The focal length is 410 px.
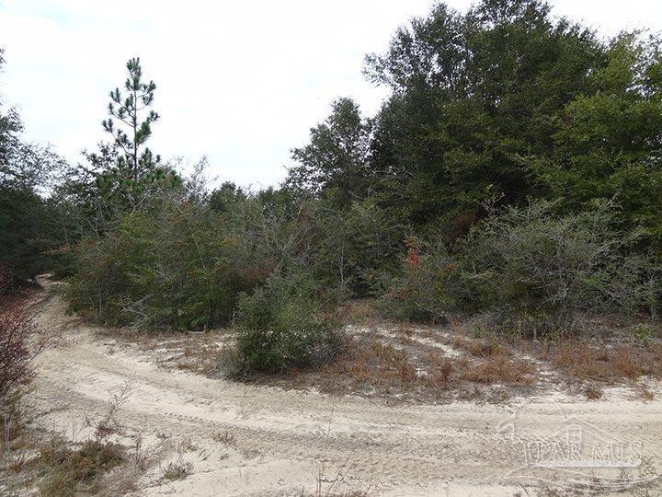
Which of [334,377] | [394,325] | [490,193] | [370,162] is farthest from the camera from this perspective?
[370,162]

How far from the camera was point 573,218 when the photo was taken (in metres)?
9.08

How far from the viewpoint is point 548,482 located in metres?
3.77

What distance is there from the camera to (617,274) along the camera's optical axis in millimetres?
9250

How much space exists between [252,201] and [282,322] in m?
9.85

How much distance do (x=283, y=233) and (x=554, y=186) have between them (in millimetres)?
8449

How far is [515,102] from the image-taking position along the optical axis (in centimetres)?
1367

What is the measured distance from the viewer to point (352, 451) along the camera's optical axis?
4.34 meters

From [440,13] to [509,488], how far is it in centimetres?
1745

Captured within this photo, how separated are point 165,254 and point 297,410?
6653 mm

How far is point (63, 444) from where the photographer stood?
4.62 metres

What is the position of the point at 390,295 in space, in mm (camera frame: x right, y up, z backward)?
(1622, -1295, -11312)

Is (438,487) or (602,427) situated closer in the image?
(438,487)

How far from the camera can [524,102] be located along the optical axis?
13.6 metres

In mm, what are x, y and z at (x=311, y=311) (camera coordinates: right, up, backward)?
(-335, -1069, -7020)

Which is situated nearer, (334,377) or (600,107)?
(334,377)

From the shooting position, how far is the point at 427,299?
10.7 m

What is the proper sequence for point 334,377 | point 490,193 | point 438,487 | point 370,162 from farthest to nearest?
1. point 370,162
2. point 490,193
3. point 334,377
4. point 438,487

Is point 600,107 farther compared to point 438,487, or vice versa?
point 600,107

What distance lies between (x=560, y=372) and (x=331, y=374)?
355 cm

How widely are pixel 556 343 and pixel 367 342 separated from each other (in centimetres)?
351

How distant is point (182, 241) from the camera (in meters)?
10.2

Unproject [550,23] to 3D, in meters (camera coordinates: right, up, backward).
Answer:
(8.26, 8.47, -15.59)
